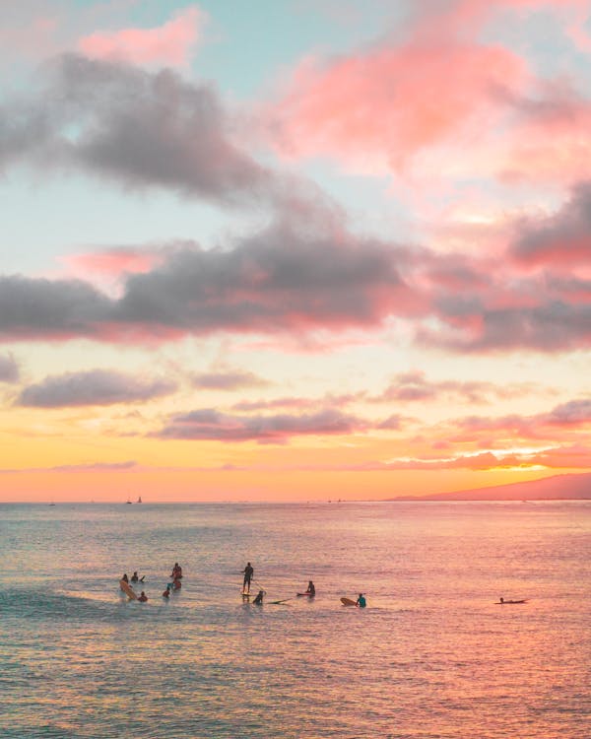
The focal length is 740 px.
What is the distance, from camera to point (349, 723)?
34469 mm

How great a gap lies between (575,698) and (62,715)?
26155mm

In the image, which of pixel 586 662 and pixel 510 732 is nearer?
pixel 510 732

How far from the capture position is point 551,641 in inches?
2077

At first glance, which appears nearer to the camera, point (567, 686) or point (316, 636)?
point (567, 686)

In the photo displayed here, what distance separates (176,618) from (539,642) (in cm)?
2869

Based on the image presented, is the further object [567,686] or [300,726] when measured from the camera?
[567,686]

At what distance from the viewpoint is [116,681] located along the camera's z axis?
1620 inches

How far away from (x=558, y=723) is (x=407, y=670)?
35.8 ft

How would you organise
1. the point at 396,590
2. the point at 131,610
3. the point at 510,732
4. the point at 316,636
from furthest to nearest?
the point at 396,590, the point at 131,610, the point at 316,636, the point at 510,732

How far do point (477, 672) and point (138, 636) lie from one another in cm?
2462

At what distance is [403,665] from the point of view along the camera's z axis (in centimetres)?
4503

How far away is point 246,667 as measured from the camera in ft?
146

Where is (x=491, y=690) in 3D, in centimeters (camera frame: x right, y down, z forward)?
(1061, 1740, 3997)

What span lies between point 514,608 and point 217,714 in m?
40.3

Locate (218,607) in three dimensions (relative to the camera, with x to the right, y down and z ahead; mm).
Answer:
(-7127, 21926, 67875)

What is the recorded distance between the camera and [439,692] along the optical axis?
39.5 metres

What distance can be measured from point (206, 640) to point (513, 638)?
72.8 ft

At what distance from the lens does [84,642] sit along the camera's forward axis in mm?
51125

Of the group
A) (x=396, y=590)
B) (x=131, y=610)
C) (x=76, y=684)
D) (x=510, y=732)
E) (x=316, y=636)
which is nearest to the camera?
(x=510, y=732)

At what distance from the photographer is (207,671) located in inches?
1708

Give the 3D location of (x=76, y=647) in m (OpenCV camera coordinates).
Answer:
(-14.76, 18.74, 49.59)

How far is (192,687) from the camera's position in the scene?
4003 cm
